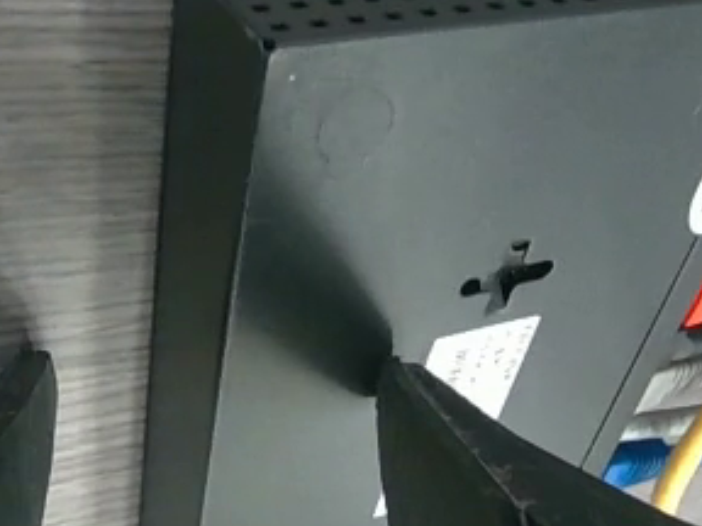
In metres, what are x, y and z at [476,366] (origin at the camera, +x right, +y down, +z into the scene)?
(0.021, 0.017, 0.164)

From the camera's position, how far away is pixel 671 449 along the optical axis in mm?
241

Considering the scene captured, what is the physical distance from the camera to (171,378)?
15.0cm

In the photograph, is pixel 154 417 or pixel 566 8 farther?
pixel 154 417

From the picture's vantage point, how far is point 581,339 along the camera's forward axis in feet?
0.573

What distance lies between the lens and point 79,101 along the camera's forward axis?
0.123 metres

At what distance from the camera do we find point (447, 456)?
0.106m

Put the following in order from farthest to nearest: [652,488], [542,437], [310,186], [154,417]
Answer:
1. [652,488]
2. [542,437]
3. [154,417]
4. [310,186]

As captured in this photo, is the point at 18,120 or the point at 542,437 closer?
the point at 18,120

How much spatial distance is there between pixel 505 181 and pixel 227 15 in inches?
1.88

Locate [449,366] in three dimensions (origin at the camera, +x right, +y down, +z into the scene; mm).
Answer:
(16, 17, 160)

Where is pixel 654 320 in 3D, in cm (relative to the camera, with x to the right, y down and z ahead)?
(5.5, 1.1, 18.4)

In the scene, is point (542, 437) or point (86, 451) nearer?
point (86, 451)

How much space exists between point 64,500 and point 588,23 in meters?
0.121

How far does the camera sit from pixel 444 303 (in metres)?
0.147

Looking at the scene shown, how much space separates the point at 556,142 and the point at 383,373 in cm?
4.2

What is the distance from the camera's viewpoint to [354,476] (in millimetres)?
167

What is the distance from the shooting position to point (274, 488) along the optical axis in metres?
0.158

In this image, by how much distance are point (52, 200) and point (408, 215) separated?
49 millimetres

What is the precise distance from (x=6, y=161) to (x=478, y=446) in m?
0.070

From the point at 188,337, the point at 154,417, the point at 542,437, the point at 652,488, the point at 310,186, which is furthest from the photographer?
the point at 652,488

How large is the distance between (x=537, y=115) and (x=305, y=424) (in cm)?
5.8

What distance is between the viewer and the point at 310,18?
0.110 m
